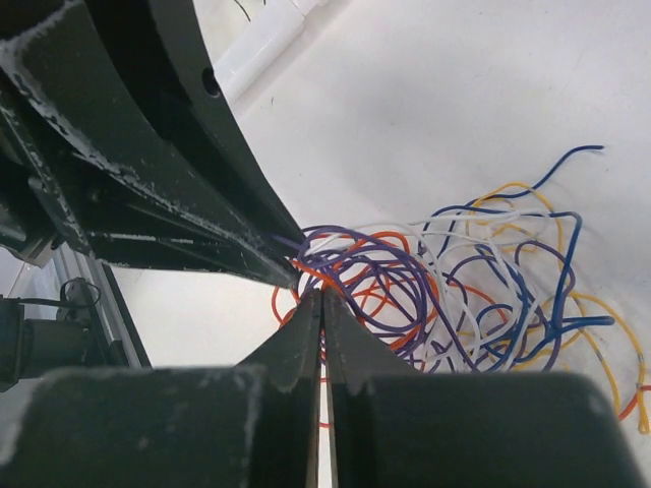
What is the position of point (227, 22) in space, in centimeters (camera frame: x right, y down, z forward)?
(-10.0, -24.1, 42.3)

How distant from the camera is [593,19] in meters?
0.207

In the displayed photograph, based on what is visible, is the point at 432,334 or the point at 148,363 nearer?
the point at 432,334

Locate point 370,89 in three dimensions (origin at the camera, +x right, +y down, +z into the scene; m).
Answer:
(0.035, -0.117, 0.291)

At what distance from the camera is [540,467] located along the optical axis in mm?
31

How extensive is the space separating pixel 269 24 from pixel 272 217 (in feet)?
0.778

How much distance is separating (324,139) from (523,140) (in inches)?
5.68

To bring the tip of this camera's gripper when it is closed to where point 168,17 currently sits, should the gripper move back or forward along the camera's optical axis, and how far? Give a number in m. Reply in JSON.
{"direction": "back", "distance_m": 0.046}

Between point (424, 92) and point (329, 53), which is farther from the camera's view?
point (329, 53)

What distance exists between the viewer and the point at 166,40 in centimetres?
10.4

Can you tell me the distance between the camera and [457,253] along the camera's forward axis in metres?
0.227

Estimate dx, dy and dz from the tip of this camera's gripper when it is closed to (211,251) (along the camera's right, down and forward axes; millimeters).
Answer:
(-41, -17, 4)

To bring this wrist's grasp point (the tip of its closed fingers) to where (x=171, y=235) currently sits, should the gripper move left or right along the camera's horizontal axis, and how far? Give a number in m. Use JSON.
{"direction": "left", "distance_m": 0.054}

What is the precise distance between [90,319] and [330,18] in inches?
16.39

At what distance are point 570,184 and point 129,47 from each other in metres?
0.197

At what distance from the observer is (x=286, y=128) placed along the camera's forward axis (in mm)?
339

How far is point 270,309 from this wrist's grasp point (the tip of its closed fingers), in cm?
16.6

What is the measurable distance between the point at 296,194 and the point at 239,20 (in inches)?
8.69

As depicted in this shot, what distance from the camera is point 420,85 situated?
264 millimetres

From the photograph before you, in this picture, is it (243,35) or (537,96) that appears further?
(243,35)

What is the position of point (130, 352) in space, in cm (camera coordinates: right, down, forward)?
(-19.5, 10.3, 41.0)

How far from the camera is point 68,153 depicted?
114 mm

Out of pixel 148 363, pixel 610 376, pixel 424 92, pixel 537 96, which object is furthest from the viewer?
pixel 148 363

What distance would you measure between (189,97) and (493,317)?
0.573 feet

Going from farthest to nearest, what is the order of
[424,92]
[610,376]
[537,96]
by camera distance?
[424,92]
[537,96]
[610,376]

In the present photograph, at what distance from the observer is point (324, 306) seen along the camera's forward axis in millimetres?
126

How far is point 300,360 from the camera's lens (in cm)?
8.4
